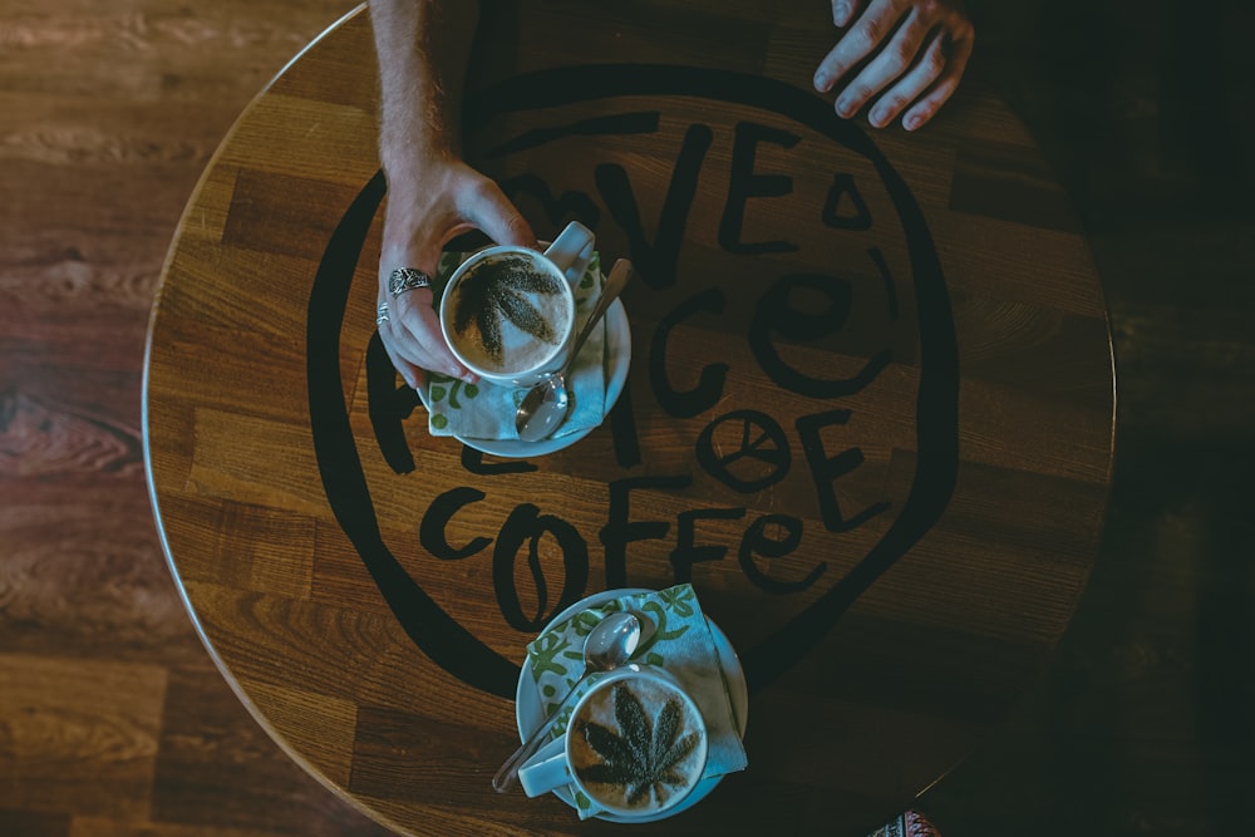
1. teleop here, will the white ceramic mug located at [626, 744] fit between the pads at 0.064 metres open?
Nope
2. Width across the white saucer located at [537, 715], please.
Around 0.150 metres
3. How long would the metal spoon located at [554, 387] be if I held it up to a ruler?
Around 0.134 metres
